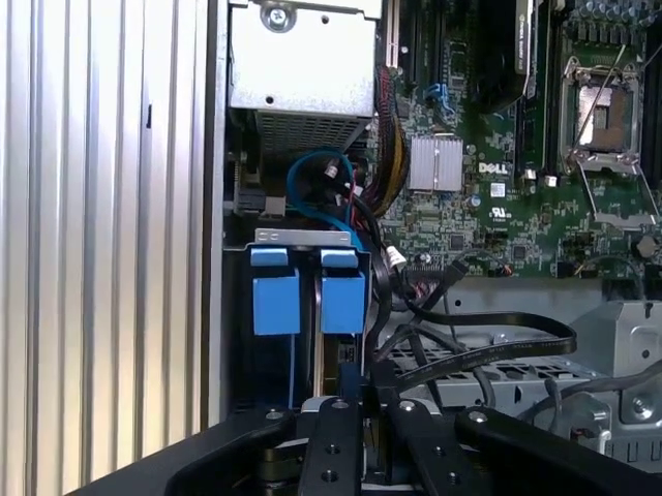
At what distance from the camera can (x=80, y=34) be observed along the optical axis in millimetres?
311

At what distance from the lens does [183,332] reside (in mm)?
329

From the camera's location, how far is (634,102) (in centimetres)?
36.1

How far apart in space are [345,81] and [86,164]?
239mm

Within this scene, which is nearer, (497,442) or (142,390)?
(497,442)

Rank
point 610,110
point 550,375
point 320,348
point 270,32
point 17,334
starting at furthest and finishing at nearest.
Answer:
point 610,110 → point 17,334 → point 550,375 → point 320,348 → point 270,32

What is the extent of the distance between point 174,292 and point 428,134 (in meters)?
0.242

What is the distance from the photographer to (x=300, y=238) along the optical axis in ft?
0.609

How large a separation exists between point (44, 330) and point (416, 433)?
12.63 inches

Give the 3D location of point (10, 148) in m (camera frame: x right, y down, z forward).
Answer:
(-0.242, -0.079, 0.304)

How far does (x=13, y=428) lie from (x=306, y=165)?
30.0 cm

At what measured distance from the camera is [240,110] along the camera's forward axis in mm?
174

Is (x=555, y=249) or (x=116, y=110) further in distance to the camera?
(x=555, y=249)

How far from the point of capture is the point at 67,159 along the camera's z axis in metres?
0.311

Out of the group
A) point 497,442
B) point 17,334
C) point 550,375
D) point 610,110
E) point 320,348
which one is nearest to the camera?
point 497,442

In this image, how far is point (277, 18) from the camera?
0.172 meters

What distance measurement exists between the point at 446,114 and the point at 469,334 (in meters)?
0.188

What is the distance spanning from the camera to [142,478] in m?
0.082

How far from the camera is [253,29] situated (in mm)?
170

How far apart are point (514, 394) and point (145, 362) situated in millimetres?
275

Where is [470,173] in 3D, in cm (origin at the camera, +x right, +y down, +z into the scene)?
(11.5, -6.6, 34.0)

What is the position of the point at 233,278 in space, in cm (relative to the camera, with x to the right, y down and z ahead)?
(-4.8, 1.3, 19.8)

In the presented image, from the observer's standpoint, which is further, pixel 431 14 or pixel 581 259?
pixel 581 259
